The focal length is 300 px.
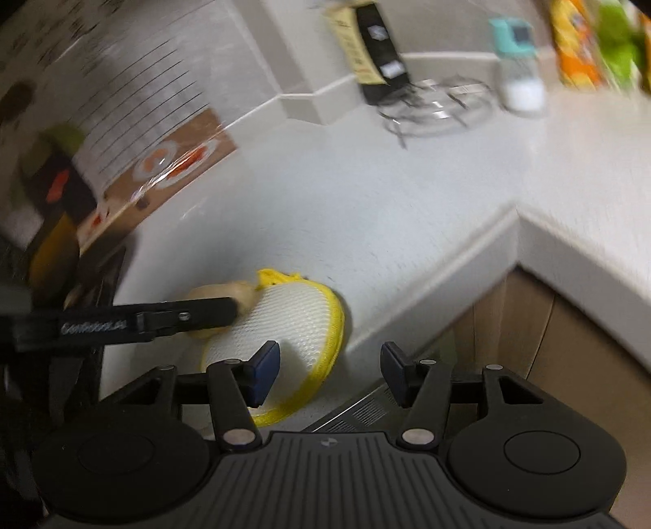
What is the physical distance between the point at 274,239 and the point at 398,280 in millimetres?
148

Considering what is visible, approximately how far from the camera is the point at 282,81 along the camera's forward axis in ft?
1.695

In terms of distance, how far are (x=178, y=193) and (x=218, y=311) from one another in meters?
0.526

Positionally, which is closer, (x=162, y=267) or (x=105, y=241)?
(x=162, y=267)

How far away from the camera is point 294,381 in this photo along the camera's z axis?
150 millimetres

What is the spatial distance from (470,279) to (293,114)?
1.747 ft

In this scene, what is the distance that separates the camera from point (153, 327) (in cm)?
14.8

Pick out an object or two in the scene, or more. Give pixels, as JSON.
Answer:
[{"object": "mesh bag", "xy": [293, 326]}]

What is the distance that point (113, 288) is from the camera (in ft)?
1.423

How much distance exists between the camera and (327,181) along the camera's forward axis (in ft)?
1.099

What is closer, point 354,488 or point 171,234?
point 354,488

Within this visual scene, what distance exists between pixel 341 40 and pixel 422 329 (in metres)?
0.443

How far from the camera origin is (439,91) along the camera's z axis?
0.346 metres

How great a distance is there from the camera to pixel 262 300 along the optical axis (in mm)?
221

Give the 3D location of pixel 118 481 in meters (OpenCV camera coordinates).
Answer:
(-0.037, 0.036, 0.034)

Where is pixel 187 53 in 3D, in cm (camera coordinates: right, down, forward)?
(-29.0, -45.7, 44.0)

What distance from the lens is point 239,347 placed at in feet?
0.618

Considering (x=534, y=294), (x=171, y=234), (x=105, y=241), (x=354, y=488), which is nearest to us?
(x=354, y=488)
